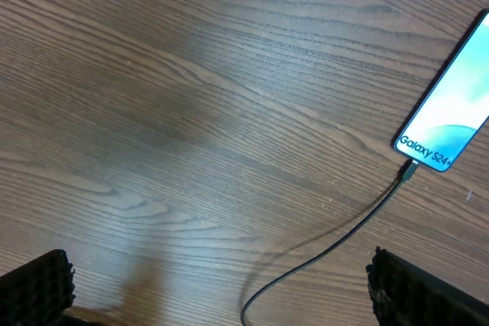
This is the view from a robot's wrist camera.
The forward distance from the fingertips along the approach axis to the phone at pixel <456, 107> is 9 inches.
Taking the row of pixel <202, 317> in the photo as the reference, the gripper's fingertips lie above it.
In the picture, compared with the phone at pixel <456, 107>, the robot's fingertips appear lower.
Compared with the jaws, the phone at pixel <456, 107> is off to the right.
